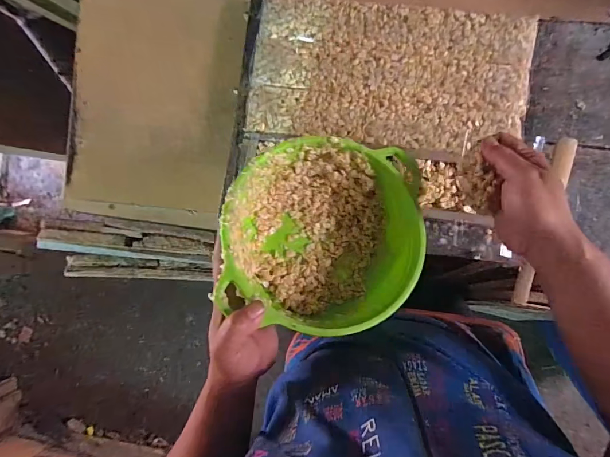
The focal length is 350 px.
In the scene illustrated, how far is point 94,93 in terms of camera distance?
22.24 inches

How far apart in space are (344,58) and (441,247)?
11.73 inches

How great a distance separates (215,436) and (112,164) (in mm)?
432

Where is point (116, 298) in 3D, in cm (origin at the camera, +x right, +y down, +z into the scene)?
(-77.0, 28.8, 149.6)

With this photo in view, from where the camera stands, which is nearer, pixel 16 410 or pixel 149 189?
pixel 149 189

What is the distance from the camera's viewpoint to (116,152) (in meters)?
0.562

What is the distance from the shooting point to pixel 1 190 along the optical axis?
172.5cm

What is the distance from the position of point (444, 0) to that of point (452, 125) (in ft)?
0.716

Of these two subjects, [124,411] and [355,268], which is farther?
[124,411]

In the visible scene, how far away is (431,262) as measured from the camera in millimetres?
1000

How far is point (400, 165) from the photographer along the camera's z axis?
0.379 m

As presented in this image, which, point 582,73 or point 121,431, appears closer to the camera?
point 582,73

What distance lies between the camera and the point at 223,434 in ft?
1.146

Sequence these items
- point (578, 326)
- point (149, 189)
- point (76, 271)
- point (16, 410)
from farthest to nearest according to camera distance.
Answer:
1. point (16, 410)
2. point (76, 271)
3. point (149, 189)
4. point (578, 326)

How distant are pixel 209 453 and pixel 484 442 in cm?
25.0

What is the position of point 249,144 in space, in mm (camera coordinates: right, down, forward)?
(-75, -118, 494)

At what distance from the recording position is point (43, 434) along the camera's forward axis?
1.567m

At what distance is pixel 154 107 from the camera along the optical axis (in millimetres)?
552

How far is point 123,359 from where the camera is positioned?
155.9cm

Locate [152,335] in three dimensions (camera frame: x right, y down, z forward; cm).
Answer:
(-64.5, 45.8, 153.9)

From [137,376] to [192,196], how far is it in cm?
135.9

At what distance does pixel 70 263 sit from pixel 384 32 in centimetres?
63.1

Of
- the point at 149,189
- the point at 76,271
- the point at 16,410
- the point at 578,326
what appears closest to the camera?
the point at 578,326
